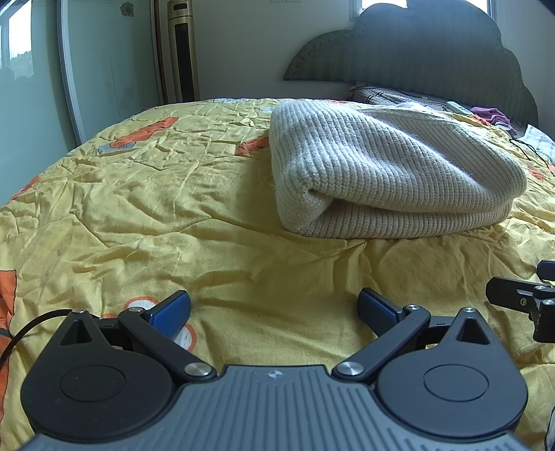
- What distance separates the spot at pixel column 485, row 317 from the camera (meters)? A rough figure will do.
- I'd estimate 0.12 meters.
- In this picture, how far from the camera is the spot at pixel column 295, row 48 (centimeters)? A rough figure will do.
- Around 119 centimeters.
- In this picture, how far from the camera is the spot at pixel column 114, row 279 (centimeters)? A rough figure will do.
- Approximately 15 centimeters.
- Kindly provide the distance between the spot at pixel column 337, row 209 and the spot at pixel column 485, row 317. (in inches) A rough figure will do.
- ~5 inches
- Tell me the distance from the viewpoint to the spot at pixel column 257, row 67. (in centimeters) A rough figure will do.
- Close to 126 centimeters.
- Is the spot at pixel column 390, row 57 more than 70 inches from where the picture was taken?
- No
